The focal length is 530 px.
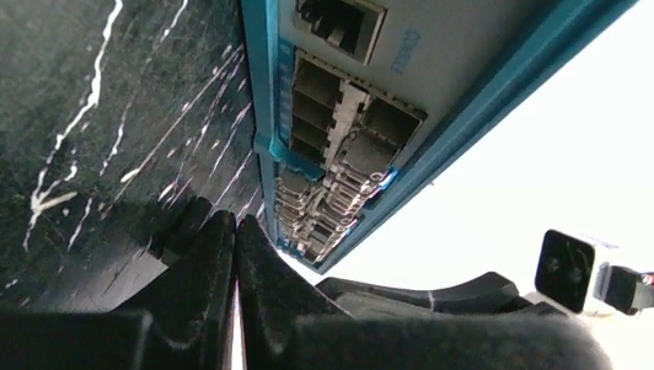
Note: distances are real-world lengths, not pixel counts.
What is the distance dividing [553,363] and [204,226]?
0.100 metres

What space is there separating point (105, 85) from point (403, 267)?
29.23 inches

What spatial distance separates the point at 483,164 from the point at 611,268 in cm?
47.9

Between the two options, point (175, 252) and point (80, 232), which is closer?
point (80, 232)

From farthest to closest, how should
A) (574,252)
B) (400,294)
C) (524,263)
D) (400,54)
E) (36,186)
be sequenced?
(524,263)
(574,252)
(400,294)
(400,54)
(36,186)

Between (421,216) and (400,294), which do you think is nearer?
(400,294)

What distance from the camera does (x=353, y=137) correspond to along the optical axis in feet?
0.357

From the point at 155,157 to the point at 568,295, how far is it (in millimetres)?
306

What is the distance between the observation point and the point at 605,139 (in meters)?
0.790

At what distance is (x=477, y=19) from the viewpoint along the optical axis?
6.4 centimetres

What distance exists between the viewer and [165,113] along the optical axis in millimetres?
80

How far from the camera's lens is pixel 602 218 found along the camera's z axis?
781 millimetres

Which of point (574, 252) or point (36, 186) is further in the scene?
point (574, 252)

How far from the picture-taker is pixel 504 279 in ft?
1.109

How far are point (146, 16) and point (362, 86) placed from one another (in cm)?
4.3

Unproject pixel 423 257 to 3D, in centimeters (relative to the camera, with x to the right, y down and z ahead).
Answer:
(13.1, 10.0, 78.0)

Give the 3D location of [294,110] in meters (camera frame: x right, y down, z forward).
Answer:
(-0.008, -0.017, 0.119)

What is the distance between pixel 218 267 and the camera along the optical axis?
9.9 centimetres

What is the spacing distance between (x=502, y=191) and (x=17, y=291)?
0.773 metres

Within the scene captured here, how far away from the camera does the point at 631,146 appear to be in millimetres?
789

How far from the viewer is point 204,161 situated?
11.6 centimetres

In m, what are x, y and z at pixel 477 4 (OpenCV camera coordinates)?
(0.017, -0.020, 0.062)

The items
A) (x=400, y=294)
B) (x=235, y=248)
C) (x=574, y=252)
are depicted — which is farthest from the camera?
(x=574, y=252)
